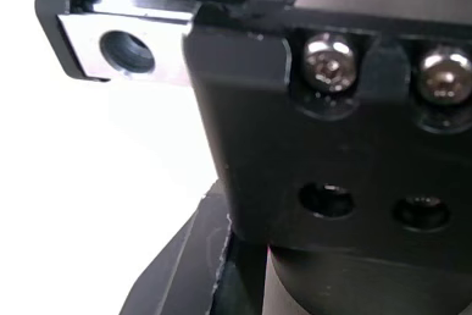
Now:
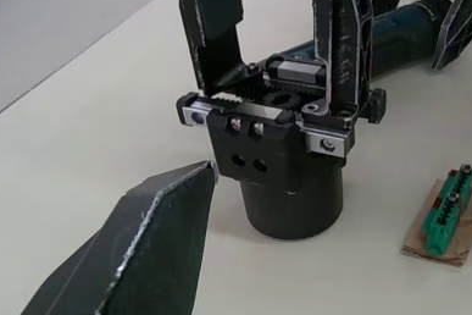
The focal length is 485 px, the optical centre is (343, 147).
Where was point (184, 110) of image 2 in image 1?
[72, 26]
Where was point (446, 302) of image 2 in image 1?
out of view
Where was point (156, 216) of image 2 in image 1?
on the gripper
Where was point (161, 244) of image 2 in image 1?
on the gripper
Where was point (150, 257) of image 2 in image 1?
on the gripper
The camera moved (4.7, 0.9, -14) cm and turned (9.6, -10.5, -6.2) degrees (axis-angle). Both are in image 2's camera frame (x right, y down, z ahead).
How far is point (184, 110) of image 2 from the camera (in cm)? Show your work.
Same point in image 1: (72, 26)
Lens distortion: small
With the camera's turn undone = (72, 26) rotated by (-9.6, 10.5, 6.2) degrees = (193, 95)
Parallax in y = 95 − 110 = -15 px
Pixels from centre = 95 − 147 = -52 px
Depth = (focal length × move down − pixels from centre × move ahead) ÷ parallax = (485 × 0.9 − (-52) × (-14)) ÷ (-15) = (436.5 − 728) ÷ (-15) = -291.5 ÷ (-15) = 19.4 cm
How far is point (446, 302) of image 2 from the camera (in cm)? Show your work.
Same point in image 1: out of view, so can't triangulate
Depth ≈ 18.8 cm
